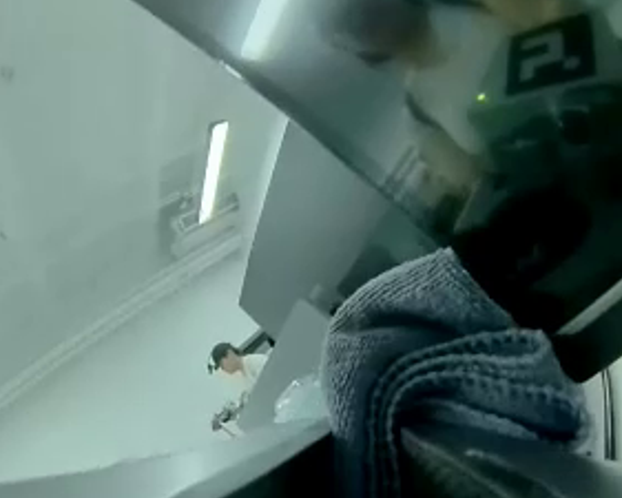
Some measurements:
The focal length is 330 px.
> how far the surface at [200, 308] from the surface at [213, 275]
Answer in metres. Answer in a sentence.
The surface at [200, 308] and the surface at [213, 275] sit about 0.50 metres from each other.
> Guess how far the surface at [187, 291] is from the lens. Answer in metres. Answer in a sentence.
The surface at [187, 291] sits 4.07 metres from the camera.
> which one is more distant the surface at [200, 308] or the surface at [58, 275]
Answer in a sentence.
From the camera's viewpoint, the farther of the surface at [200, 308] and the surface at [58, 275] is the surface at [200, 308].
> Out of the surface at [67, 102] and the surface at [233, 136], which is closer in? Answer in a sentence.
Comparing how far the surface at [67, 102] and the surface at [233, 136] are from the camera, the nearer is the surface at [67, 102].
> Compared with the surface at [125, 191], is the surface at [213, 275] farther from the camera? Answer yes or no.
Yes
